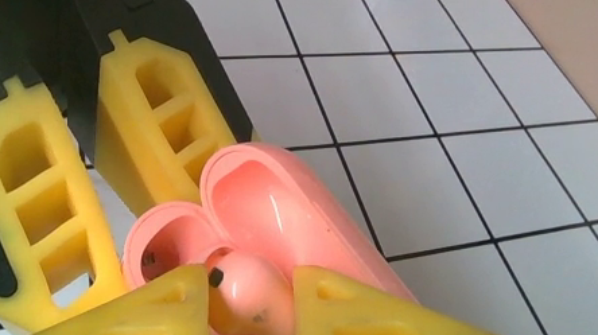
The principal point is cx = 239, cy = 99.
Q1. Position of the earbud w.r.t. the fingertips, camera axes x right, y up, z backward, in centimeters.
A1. 0.0, 0.4, 0.9

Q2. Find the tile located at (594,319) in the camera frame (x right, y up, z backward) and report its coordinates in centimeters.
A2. 26.1, -16.1, -38.7

